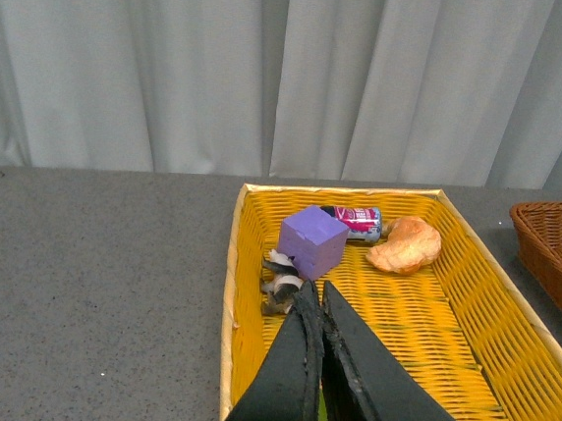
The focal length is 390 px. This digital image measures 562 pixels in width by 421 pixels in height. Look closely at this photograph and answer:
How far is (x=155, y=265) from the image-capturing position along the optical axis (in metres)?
0.474

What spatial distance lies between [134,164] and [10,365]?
1.218 feet

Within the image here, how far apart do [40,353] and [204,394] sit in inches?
6.52

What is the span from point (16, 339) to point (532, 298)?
1.885ft

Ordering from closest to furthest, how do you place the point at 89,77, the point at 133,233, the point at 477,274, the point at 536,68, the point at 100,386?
the point at 100,386 < the point at 477,274 < the point at 133,233 < the point at 89,77 < the point at 536,68

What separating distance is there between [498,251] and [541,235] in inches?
2.40

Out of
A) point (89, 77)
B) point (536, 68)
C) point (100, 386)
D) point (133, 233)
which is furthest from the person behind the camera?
point (536, 68)

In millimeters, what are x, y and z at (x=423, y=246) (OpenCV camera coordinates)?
(166, 42, 455)

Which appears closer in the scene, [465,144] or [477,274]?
[477,274]

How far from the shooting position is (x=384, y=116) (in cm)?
61.2

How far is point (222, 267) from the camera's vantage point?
1.573 feet

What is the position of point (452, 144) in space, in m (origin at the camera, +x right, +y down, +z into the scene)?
(0.286, -0.109, 0.658)

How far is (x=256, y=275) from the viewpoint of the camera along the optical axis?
0.445 m

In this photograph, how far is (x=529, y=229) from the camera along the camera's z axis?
1.579 ft

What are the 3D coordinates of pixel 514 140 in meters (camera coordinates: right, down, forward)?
(0.404, -0.121, 0.683)

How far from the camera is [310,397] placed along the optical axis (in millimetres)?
62

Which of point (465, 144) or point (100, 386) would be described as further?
point (465, 144)

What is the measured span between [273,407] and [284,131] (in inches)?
22.55

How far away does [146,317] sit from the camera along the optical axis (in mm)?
409

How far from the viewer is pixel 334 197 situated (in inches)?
21.15

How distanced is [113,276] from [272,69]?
0.366 m

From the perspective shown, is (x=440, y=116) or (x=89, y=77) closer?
(x=89, y=77)

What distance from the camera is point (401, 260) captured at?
453 mm
